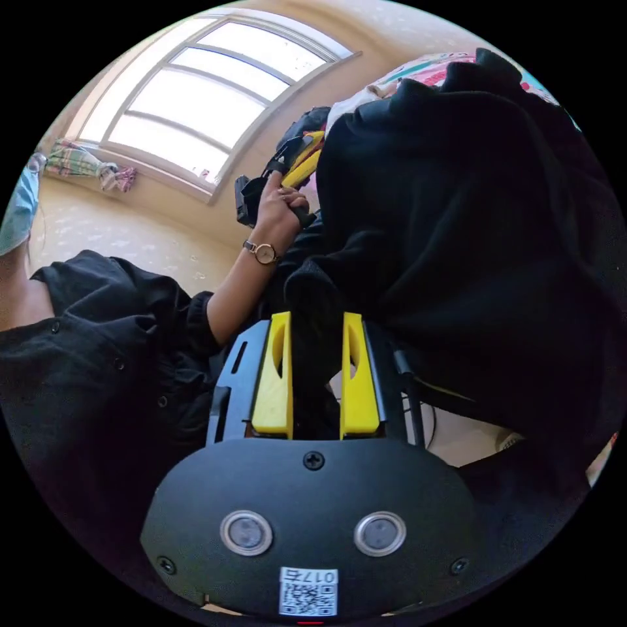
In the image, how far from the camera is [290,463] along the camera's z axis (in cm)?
4.3

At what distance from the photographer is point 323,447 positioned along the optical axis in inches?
1.88

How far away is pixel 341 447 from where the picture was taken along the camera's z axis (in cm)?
4.8

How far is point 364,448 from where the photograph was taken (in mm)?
47

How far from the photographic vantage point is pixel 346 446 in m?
0.048

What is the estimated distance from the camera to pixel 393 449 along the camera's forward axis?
0.045 metres

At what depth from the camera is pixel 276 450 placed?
4.7cm

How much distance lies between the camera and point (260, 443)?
4.9 cm
